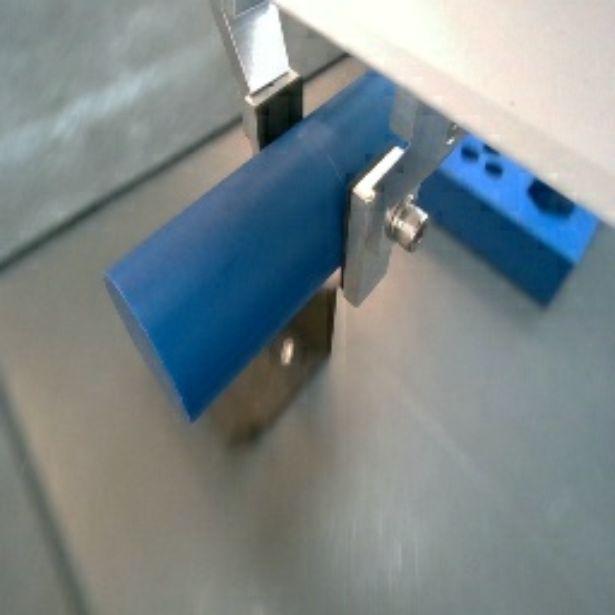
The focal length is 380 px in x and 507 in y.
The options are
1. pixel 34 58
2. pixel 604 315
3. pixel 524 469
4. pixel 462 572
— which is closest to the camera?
pixel 462 572

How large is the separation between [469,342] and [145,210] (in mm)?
347

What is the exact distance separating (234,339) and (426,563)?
0.730 ft

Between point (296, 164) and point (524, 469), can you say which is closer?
point (296, 164)

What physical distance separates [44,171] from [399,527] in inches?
16.54

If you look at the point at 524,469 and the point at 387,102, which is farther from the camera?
the point at 524,469

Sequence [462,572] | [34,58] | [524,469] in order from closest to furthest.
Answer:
[462,572], [524,469], [34,58]

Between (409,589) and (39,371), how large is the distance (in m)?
0.322

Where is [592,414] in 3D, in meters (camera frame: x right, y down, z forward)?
(0.240, 0.066, 0.305)

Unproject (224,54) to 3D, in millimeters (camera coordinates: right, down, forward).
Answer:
(-96, -241, 472)

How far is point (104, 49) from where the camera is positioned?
1.346 ft

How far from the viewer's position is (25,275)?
0.368m

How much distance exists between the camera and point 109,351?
1.080ft

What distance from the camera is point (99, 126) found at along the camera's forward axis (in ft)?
1.336

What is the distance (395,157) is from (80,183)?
39.9 centimetres

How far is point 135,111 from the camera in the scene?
1.390ft

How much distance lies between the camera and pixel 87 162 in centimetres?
40.2

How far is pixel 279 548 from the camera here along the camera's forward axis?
25.8 cm

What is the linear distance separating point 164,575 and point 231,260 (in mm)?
222

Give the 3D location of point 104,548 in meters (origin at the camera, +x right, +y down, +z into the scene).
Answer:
(-0.136, 0.126, 0.257)

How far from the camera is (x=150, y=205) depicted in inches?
16.29

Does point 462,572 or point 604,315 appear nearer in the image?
point 462,572

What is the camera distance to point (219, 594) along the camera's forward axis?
0.245 m
